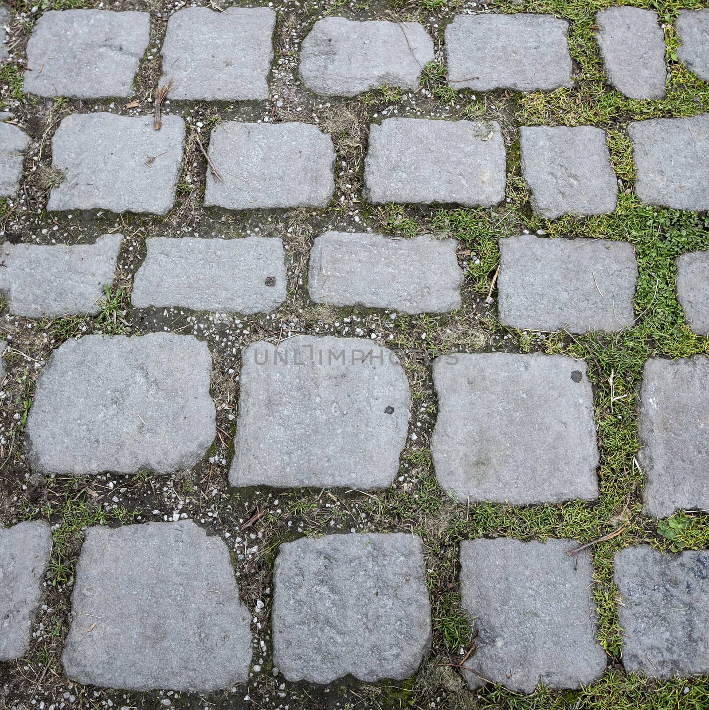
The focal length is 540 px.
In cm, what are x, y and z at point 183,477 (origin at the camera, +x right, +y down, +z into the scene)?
(-62, 45, 197)

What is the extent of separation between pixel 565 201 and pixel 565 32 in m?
0.87

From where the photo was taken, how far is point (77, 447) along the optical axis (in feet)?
6.55

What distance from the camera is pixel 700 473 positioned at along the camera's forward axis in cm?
197

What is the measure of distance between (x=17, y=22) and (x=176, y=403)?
80.2 inches

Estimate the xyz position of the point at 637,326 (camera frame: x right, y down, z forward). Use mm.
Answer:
(1101, -110, 2104)

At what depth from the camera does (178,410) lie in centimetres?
201

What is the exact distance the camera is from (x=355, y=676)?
1786mm

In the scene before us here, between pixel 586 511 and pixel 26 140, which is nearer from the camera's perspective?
pixel 586 511

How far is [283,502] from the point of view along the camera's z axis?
6.38 ft

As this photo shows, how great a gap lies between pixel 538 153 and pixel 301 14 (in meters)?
1.26

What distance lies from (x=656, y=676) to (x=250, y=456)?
1.57 m

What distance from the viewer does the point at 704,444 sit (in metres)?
1.99

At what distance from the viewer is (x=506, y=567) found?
1.88m

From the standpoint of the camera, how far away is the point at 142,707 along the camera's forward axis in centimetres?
179

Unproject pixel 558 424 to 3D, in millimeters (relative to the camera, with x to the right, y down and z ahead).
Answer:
(754, 257, 1999)

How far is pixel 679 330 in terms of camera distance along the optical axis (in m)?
2.10

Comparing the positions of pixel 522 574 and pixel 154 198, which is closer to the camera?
pixel 522 574

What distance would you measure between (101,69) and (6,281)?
1.06m

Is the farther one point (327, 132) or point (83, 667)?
point (327, 132)

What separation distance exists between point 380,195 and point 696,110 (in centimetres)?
145
